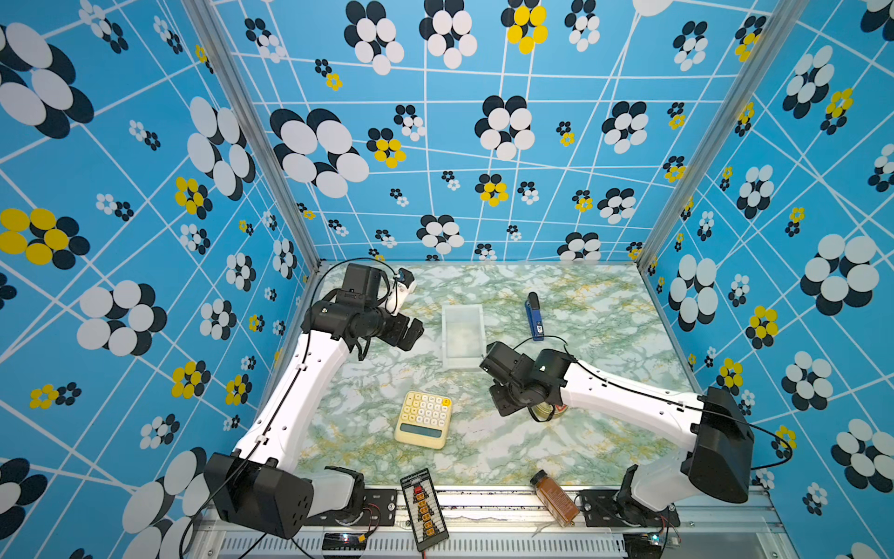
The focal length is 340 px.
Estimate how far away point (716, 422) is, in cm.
48.2
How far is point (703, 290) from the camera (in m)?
0.965
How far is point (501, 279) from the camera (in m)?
1.182
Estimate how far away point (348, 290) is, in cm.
57.5
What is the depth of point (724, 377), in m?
0.887
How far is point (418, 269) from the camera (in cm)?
121.3
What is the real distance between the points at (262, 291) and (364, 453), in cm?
52.6
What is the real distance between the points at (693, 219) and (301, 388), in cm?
111.8
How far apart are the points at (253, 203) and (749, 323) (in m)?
1.273
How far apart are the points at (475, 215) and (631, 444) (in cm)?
77.8
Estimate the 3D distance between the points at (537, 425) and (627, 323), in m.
0.448
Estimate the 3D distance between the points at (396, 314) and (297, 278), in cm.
65.4
